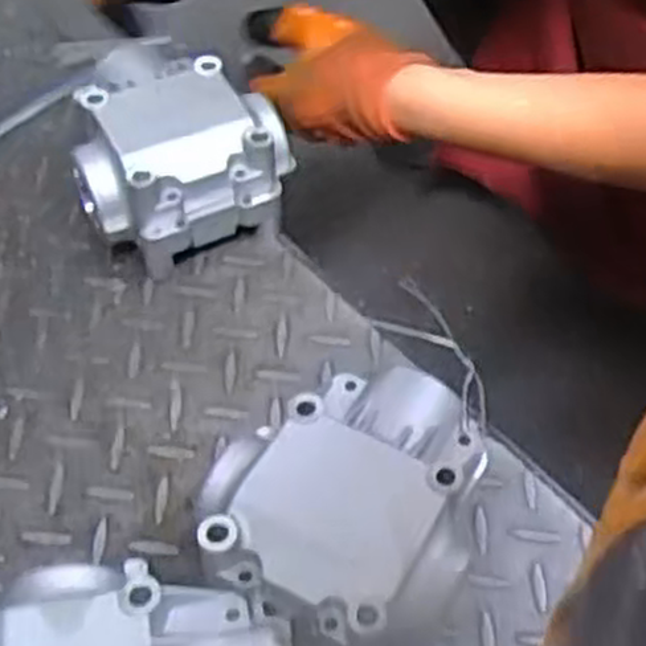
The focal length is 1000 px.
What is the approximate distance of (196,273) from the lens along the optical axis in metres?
0.679

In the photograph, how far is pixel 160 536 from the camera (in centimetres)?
57.0

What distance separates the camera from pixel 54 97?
0.754 m

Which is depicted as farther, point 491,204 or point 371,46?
point 491,204

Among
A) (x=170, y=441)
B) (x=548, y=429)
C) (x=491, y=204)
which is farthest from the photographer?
(x=491, y=204)

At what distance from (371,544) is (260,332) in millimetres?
209

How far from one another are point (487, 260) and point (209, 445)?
1.652 ft

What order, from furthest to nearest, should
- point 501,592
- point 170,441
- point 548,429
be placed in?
point 548,429, point 170,441, point 501,592

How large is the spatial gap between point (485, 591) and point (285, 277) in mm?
244

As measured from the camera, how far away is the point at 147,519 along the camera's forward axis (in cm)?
57.5

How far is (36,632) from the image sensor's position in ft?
1.465

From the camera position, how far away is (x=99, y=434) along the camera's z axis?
0.605 meters

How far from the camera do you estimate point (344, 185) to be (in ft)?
3.449

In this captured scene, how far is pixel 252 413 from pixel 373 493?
0.146m

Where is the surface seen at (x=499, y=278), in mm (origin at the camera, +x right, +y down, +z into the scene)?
(181, -45, 1016)

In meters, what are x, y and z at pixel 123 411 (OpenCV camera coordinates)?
(-0.120, 0.053, 0.614)

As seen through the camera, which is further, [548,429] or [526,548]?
[548,429]

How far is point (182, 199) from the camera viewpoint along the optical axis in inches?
25.06

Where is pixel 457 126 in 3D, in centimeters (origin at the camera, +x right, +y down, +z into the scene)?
(9.0, -13.2, 66.2)

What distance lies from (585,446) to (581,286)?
7.16 inches

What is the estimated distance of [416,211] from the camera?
3.454ft

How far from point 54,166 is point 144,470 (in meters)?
0.256

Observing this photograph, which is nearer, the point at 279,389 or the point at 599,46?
the point at 279,389
